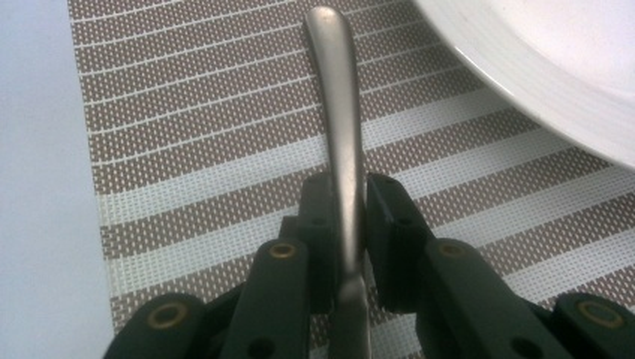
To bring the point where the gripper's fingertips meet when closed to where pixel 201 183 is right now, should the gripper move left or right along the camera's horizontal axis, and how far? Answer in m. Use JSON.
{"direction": "left", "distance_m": 0.050}

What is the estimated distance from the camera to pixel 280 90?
0.409 feet

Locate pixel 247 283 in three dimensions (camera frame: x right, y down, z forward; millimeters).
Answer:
(-13, 19, 60)

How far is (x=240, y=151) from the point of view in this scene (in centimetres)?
11.7

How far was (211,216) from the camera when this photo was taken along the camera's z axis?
11.0 centimetres

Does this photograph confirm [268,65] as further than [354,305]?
Yes

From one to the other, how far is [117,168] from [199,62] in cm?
5.0

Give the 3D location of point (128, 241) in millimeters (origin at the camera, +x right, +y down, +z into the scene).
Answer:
(-62, 20, 106)

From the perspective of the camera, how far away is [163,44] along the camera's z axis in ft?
0.420

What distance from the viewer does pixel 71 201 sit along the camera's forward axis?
0.109 m

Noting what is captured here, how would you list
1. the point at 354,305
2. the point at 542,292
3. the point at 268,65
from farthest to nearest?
the point at 268,65 → the point at 542,292 → the point at 354,305

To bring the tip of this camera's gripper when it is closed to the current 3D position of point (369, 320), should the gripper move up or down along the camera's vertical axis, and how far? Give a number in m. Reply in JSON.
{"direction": "down", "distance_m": 0.031}

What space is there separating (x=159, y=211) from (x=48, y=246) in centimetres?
3.7

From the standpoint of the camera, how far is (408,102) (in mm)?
126

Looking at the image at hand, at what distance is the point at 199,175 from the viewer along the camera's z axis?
0.113 m

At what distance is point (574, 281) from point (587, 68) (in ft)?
0.273

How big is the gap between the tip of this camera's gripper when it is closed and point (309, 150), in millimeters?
23

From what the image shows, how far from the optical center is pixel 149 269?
0.340ft

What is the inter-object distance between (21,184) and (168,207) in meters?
0.052

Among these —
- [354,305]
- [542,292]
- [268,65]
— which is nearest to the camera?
[354,305]

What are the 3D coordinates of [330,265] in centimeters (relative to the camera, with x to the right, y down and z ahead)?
(0.3, 1.9, 7.4)

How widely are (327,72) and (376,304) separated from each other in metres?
0.084

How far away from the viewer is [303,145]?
0.118m

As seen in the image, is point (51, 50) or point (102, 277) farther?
point (51, 50)

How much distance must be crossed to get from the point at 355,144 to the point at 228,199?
0.157ft

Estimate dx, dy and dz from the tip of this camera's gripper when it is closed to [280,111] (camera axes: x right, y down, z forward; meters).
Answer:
(-0.023, -0.033, 0.009)
